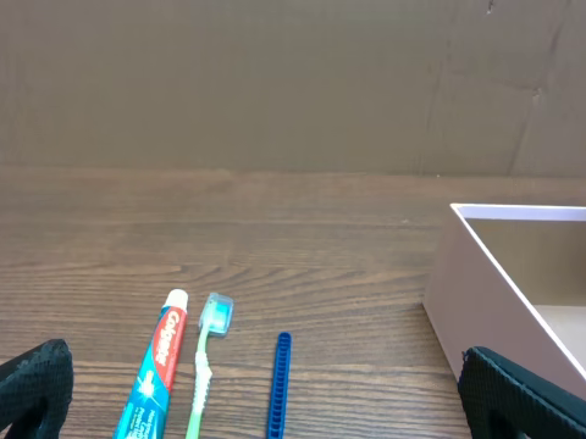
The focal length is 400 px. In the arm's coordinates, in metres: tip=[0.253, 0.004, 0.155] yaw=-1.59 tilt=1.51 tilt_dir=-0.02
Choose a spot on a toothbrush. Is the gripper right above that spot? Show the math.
Toothbrush: at (217, 309)
Spot straight below the gripper: below the picture
Gap right in the picture ~ -0.038 m
Gap up in the picture ~ 0.187 m
Picture right, in the arm's axes = (cos(yaw), sin(yaw)) = (cos(-1.59), sin(-1.59)) = (-0.019, -1.000)
Picture up, in the arm's axes = (-sin(yaw), cos(yaw)) = (1.000, -0.019)
Move = gap right * picture right + gap up * picture up = -0.038 * (-0.019, -1.000) + 0.187 * (1.000, -0.019) = (0.188, 0.034) m
Target = tip + move = (0.253, 0.004) + (0.188, 0.034) = (0.441, 0.038) m
Length of the move = sqrt(0.188**2 + 0.034**2) = 0.191 m
Lined up (within 0.02 m)? 0.191 >= 0.02, so no
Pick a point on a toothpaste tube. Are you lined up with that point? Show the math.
Toothpaste tube: at (142, 421)
Spot straight below the gripper: below the picture
Gap right in the picture ~ -0.073 m
Gap up in the picture ~ 0.085 m
Picture right, in the arm's axes = (cos(yaw), sin(yaw)) = (cos(-1.59), sin(-1.59)) = (-0.019, -1.000)
Picture up, in the arm's axes = (-sin(yaw), cos(yaw)) = (1.000, -0.019)
Move = gap right * picture right + gap up * picture up = -0.073 * (-0.019, -1.000) + 0.085 * (1.000, -0.019) = (0.086, 0.071) m
Target = tip + move = (0.253, 0.004) + (0.086, 0.071) = (0.339, 0.075) m
Length of the move = sqrt(0.086**2 + 0.071**2) = 0.112 m
Lined up (within 0.02 m)? 0.112 >= 0.02, so no
